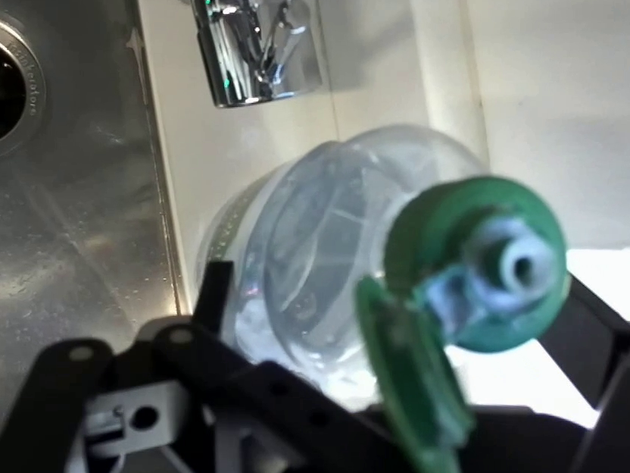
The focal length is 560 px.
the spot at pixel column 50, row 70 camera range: 17.1 inches
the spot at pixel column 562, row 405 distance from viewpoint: 9.1 inches
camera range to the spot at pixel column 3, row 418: 16.3 inches
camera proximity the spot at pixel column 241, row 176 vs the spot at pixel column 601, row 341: The spot at pixel column 601, row 341
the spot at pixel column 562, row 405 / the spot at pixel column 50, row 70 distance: 16.6 inches
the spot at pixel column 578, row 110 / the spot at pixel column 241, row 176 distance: 6.8 inches
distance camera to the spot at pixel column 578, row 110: 7.1 inches
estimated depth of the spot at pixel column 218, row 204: 11.7 inches
